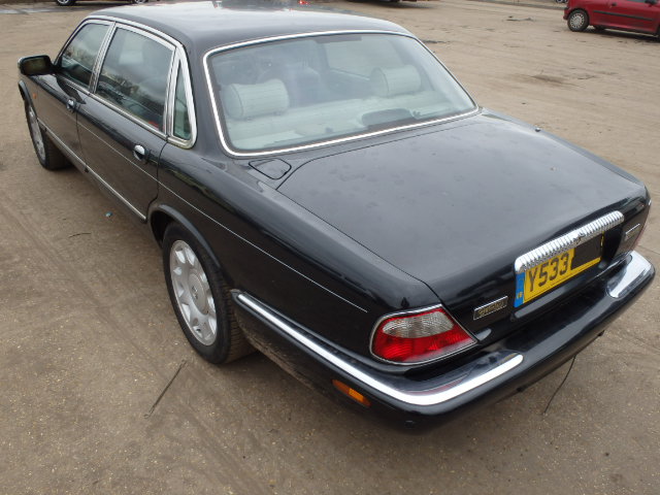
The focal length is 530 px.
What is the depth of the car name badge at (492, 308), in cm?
154.6
